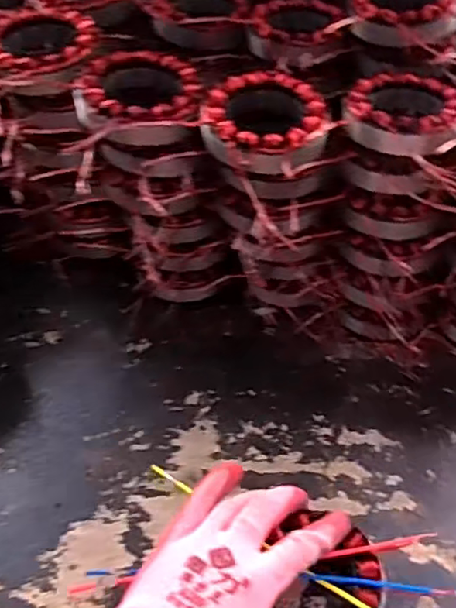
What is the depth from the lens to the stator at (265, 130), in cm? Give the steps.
Edges: (199, 124), (331, 124)
True size across the line of sight ~ 9.2 cm
Size in pixels = 331 - 199 = 132 px
Focal length ~ 600 px
Distance = focal length * true size / size in pixels = 600 * 9.2 / 132 = 41.8 cm
